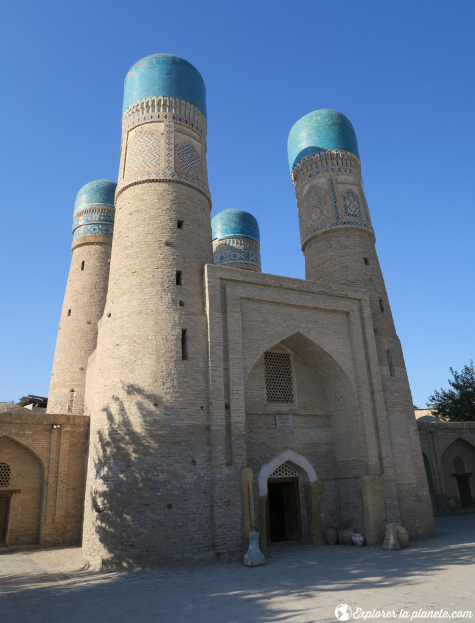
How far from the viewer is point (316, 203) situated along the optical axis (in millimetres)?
16115

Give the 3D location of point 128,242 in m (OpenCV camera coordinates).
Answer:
(-2.72, -1.71, 12.05)

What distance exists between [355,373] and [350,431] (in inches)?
59.9

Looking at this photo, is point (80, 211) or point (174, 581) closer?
point (174, 581)

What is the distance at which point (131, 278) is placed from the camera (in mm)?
11468

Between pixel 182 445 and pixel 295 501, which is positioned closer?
pixel 182 445

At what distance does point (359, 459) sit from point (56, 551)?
25.0 feet

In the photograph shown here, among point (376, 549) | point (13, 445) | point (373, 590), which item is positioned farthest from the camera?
point (13, 445)

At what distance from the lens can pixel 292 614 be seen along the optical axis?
5922 mm

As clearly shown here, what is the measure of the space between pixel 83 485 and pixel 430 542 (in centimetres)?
879

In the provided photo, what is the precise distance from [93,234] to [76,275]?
181cm

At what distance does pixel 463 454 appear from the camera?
19484 mm

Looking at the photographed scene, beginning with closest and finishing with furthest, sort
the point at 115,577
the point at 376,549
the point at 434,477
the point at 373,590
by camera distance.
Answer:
the point at 373,590 < the point at 115,577 < the point at 376,549 < the point at 434,477

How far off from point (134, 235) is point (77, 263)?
24.9ft

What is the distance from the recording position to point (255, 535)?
30.9ft

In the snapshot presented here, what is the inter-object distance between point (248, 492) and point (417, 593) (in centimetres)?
411

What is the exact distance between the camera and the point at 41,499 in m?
12.3

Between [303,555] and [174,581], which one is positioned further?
[303,555]

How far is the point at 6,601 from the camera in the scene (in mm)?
6946

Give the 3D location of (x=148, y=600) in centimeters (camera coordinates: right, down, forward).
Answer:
(-126, 408, 685)

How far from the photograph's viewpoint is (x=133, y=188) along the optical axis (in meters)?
12.8

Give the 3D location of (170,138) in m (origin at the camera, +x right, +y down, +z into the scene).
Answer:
(-1.81, -4.67, 13.04)

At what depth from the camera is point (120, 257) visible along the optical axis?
12.0 metres
